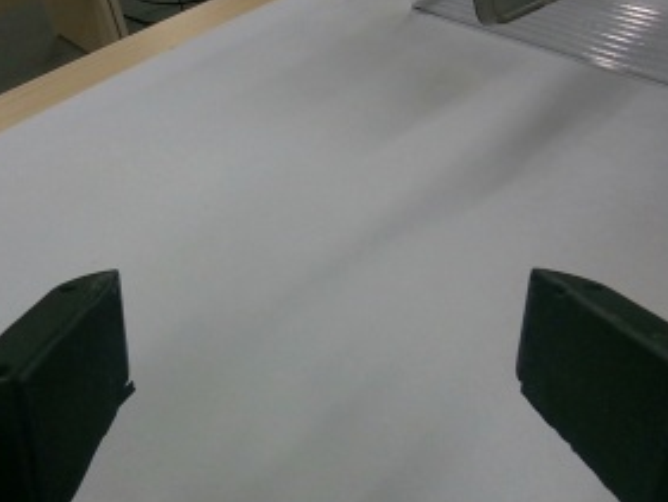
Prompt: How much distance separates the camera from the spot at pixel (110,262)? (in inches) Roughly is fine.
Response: about 10 inches

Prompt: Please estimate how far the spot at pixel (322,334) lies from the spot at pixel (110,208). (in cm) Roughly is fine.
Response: about 15 centimeters

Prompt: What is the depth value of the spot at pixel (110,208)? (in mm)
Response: about 279 millimeters

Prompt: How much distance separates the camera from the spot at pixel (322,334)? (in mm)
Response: about 222 millimeters

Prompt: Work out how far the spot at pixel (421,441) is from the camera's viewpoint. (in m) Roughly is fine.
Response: about 0.19 meters

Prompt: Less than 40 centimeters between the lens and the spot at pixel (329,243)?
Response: yes

